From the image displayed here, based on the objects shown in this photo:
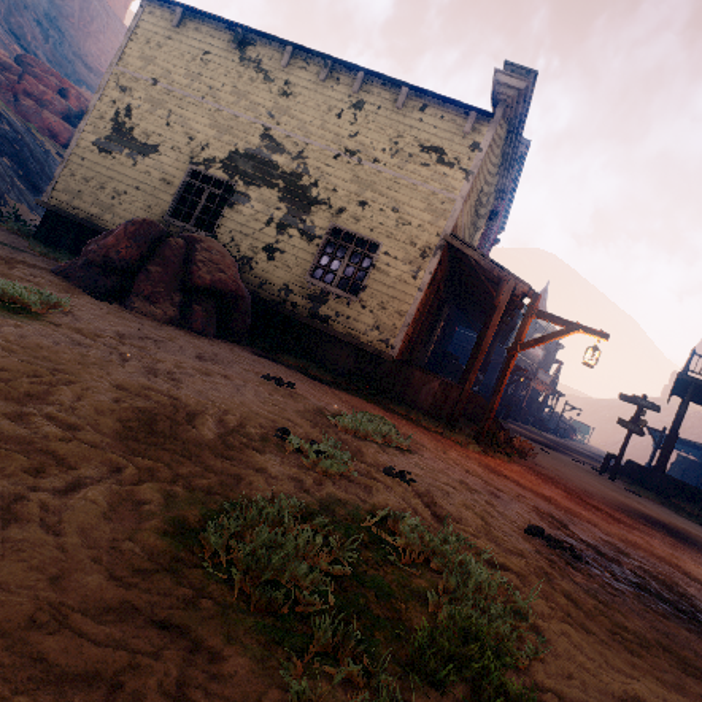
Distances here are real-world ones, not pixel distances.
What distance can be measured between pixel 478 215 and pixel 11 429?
624 inches

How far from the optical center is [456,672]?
2.11 m

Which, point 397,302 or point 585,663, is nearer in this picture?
point 585,663

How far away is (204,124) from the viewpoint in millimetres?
13016

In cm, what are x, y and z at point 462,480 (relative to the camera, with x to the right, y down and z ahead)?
(145, 162, 647)

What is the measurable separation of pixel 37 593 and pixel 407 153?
38.6 ft

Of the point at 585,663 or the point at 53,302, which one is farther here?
the point at 53,302

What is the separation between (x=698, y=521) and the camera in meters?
15.6

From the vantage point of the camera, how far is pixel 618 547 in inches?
255

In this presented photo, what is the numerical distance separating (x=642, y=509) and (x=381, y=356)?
778cm

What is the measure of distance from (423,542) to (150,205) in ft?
39.9

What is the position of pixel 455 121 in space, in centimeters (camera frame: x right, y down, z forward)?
(253, -554, 1164)

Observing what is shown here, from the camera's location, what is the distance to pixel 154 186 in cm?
1320

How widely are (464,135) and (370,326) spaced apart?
5074mm

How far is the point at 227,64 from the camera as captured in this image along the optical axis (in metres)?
13.0

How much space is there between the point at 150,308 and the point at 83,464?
677 centimetres

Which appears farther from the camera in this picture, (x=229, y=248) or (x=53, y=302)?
(x=229, y=248)

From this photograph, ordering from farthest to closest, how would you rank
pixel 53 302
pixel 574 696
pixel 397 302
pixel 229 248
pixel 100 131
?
pixel 100 131, pixel 229 248, pixel 397 302, pixel 53 302, pixel 574 696

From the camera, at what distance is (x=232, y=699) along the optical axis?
167cm

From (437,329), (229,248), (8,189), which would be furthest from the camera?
(8,189)

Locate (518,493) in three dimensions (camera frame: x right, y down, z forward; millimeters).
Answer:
(2464, 2042, 7330)

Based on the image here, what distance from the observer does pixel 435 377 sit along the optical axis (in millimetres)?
11489

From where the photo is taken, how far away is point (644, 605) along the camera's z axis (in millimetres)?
4409
